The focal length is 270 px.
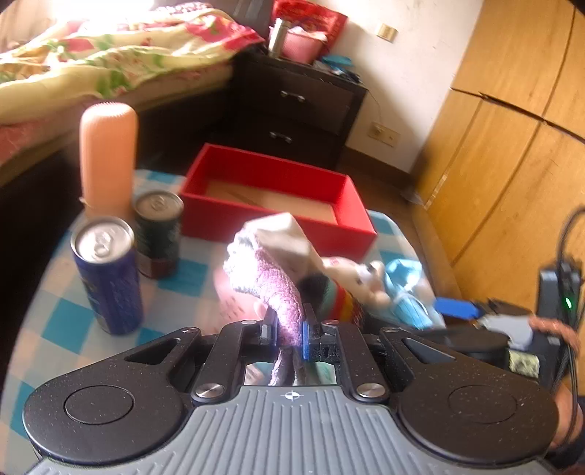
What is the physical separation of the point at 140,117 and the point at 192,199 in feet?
1.386

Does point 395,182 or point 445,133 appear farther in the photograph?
point 395,182

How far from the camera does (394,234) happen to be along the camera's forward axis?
530 mm

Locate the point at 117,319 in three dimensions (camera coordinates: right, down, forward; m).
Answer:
(-0.158, 0.066, 0.205)

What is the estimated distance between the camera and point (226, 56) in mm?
791

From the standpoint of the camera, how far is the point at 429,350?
0.261 feet

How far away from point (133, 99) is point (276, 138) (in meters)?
0.704

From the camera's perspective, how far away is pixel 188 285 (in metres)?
0.306

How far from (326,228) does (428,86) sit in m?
1.309

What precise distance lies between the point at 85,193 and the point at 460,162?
1.149 metres

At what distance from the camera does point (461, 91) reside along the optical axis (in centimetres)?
95.6

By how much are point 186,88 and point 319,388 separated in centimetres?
87.6

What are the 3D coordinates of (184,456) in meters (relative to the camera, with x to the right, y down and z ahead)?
(-0.021, 0.040, 0.038)

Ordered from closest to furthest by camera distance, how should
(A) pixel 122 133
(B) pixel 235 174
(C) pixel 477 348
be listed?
(C) pixel 477 348, (A) pixel 122 133, (B) pixel 235 174

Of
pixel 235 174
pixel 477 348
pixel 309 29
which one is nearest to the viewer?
pixel 477 348

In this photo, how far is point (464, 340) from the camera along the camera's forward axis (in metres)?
0.149

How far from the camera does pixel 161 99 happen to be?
23.64 inches

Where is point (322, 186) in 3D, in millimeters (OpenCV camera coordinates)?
(60, -119, 523)

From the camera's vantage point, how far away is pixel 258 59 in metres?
0.906

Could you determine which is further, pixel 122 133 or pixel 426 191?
pixel 426 191

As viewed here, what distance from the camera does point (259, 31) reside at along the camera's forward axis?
98.8cm

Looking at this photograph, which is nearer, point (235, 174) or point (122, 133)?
point (122, 133)

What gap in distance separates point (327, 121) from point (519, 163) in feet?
2.413
